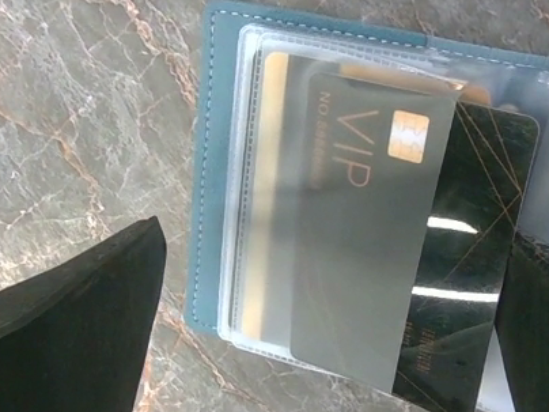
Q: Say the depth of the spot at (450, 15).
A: ~14.3 centimetres
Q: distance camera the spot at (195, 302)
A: ~19.1 centimetres
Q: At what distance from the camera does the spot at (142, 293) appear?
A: ~13.5 centimetres
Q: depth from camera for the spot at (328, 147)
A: ~14.1 centimetres
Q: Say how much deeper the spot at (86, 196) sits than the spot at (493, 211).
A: ~6.4 centimetres
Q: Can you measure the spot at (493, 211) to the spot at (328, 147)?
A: ~4.1 centimetres
